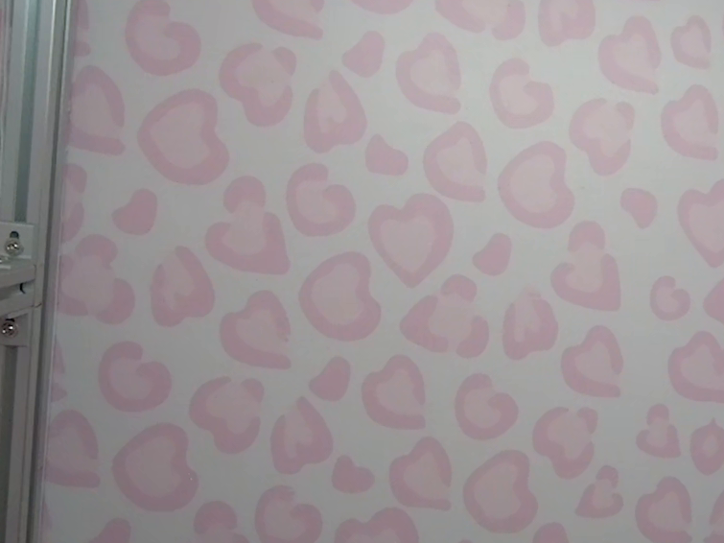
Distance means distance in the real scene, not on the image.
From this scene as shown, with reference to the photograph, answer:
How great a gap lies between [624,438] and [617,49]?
335 mm

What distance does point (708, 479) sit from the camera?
0.567m

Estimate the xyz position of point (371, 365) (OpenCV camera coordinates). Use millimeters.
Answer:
(13, 77, 581)

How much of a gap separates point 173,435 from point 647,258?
44.2 cm

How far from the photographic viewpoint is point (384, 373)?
58.1cm

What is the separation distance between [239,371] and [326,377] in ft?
0.241

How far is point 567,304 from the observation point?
564mm

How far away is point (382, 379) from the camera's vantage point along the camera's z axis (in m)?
0.581

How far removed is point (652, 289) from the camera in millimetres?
557

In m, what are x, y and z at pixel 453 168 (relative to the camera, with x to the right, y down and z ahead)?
(0.082, -0.085, 0.560)

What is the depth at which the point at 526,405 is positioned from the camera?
22.62 inches

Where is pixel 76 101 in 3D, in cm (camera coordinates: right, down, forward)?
(-22.3, -13.0, 57.2)

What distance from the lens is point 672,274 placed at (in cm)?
55.4

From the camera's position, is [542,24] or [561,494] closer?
[542,24]

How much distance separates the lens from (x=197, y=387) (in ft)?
1.945

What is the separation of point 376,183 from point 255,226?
0.107 metres

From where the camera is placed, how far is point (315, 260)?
575mm

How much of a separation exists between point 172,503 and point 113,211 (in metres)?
0.238

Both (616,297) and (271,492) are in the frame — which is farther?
(271,492)

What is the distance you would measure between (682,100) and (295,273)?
1.233 feet
